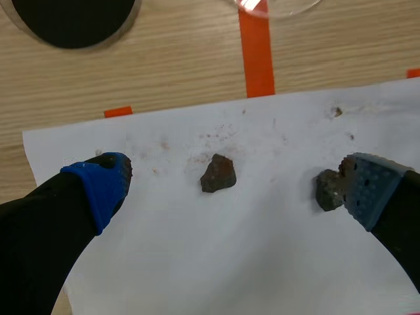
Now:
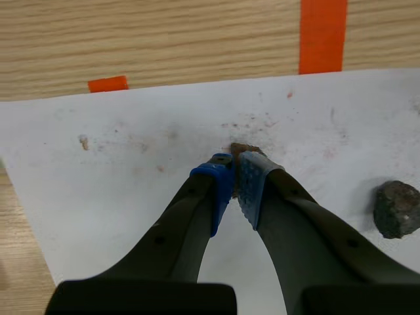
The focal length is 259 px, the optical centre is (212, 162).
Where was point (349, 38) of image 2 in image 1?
[276, 75]
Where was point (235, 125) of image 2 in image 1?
[208, 136]
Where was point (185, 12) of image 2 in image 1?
[170, 64]
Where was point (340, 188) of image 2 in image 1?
[289, 178]
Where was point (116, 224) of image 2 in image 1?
[121, 221]
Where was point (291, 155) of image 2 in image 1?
[249, 155]
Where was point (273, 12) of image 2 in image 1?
[226, 61]
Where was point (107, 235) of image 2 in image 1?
[113, 232]
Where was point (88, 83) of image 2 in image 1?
[104, 111]
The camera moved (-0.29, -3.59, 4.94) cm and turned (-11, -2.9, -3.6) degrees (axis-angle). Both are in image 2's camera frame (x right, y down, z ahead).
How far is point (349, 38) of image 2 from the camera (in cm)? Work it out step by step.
In image 1: (276, 75)
Lens distortion: small
Corrected for the turn = (276, 75) rotated by (11, 2.9, 3.6) degrees = (304, 18)
Disparity in x = 304 − 349 = -45 px
Pixels from centre = 304 − 212 = 92 px
Depth = (focal length × move right − pixels from centre × move ahead) / disparity = (259 × (-0.29) − 92 × 4.94) / (-45) = (-75.11 − 454.48) / (-45) = -529.59 / (-45) = 11.8 cm
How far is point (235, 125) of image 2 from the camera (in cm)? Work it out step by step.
In image 1: (208, 136)
Lens distortion: small
Corrected for the turn = (208, 136) rotated by (11, 2.9, 3.6) degrees = (225, 84)
Disparity in y = 84 − 125 = -41 px
Pixels from centre = 84 − 162 = -78 px
Depth = (focal length × move down − pixels from centre × move ahead) / disparity = (259 × (-3.59) − (-78) × 4.94) / (-41) = (-929.81 − (-385.32)) / (-41) = -544.49 / (-41) = 13.3 cm
